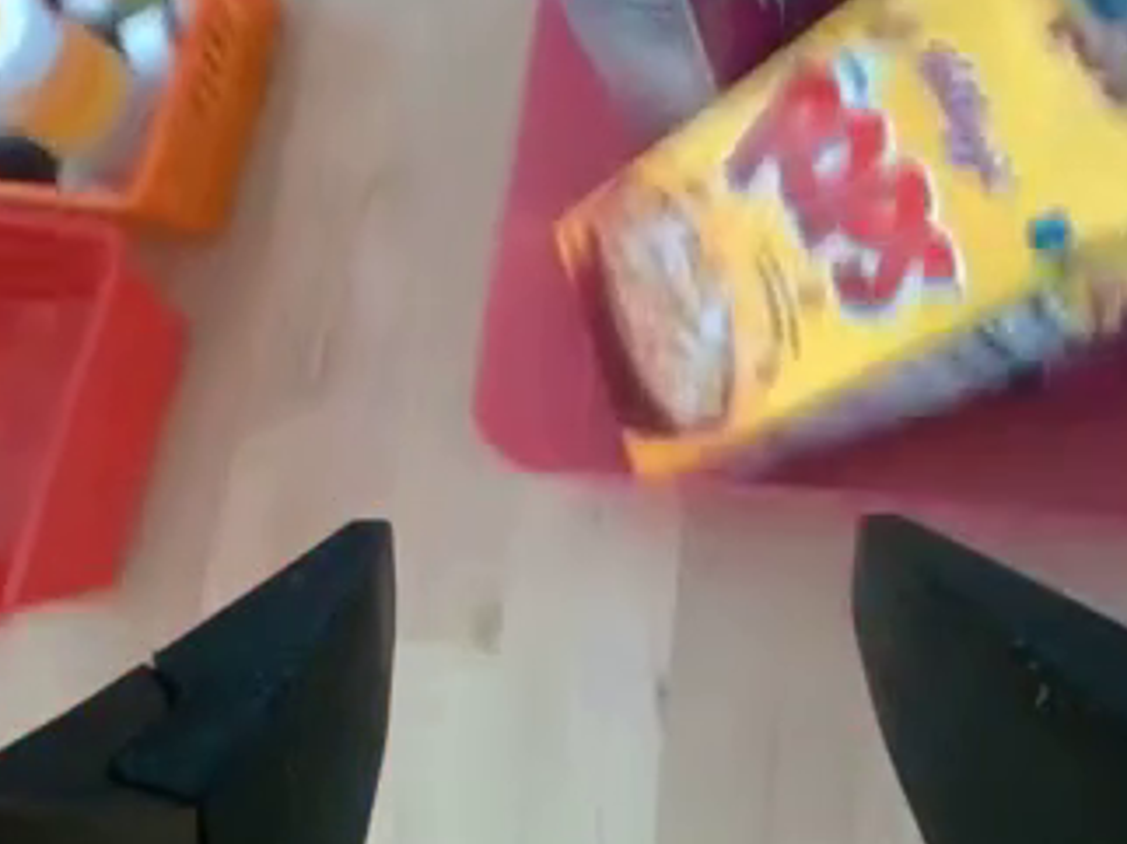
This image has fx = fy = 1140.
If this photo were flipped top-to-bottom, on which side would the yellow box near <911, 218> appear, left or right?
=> right
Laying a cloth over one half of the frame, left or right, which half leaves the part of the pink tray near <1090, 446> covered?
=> right
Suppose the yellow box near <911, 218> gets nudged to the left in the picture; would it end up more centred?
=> yes
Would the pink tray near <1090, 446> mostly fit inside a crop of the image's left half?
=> no
